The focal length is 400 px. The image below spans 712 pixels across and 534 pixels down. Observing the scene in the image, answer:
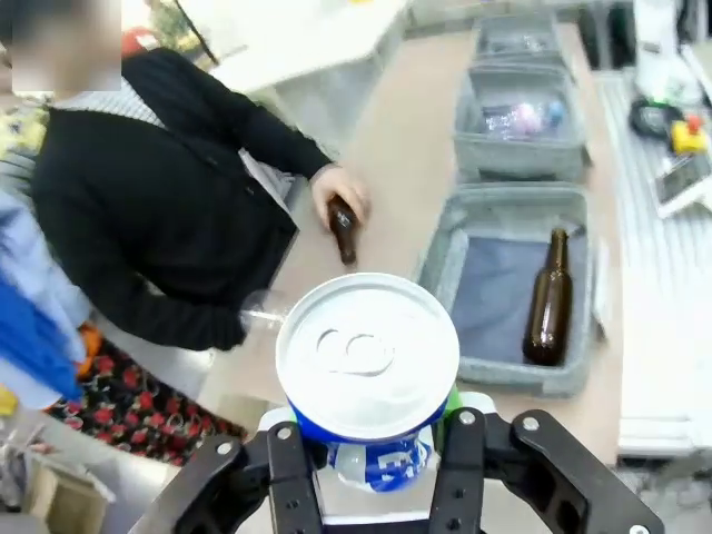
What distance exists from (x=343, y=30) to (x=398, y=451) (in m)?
1.903

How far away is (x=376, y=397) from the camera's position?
0.093m

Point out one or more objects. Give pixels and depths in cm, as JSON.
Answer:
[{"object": "blue-and-white can", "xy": [367, 361], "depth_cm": 9.8}]

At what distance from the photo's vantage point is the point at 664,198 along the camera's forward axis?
634 mm

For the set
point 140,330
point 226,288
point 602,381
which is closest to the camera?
point 602,381

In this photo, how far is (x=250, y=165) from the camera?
7.528 ft

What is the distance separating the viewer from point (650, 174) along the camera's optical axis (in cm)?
70.3

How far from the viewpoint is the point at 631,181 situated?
713mm

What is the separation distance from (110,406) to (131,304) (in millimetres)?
568

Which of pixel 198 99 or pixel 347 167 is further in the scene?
pixel 347 167

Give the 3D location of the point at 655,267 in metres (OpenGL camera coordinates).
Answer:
(0.536, 0.009, -0.589)

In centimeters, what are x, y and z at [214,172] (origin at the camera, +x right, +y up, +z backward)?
(-27.0, 18.7, -71.1)

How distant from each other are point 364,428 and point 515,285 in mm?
511

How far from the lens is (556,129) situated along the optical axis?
0.693 m

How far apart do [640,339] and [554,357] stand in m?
0.242

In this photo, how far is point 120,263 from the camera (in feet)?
1.937

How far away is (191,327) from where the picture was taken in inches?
25.97
